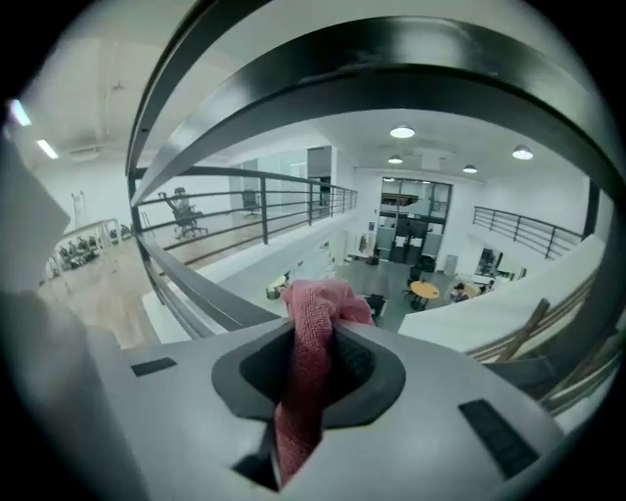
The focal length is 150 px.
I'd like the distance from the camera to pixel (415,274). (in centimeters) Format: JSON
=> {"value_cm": 531.3}
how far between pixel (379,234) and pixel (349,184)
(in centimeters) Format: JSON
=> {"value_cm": 366.0}
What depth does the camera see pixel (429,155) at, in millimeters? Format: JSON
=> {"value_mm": 4355}
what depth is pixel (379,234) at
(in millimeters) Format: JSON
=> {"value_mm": 8546}
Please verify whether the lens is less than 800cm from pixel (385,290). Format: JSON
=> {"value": true}
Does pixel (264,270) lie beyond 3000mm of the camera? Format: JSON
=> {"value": false}
